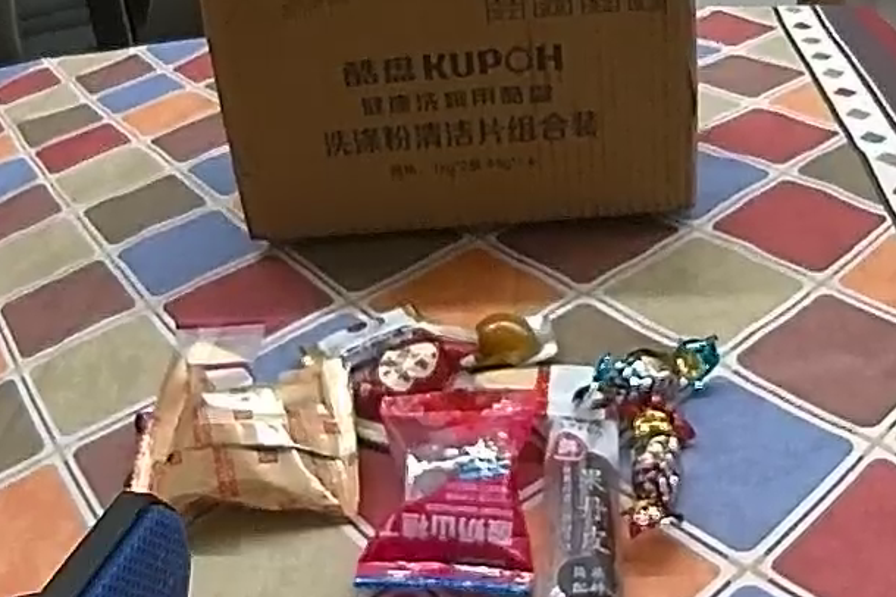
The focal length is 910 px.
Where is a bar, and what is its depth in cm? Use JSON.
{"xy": [585, 525], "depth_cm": 26.9}
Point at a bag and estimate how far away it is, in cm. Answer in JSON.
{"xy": [254, 437], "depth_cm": 29.1}
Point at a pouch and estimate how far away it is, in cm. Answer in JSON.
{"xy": [456, 496], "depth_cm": 27.8}
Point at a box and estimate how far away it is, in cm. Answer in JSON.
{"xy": [456, 62], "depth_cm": 40.5}
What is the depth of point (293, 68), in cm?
40.3
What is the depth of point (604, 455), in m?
0.299
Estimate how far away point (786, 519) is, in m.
0.282
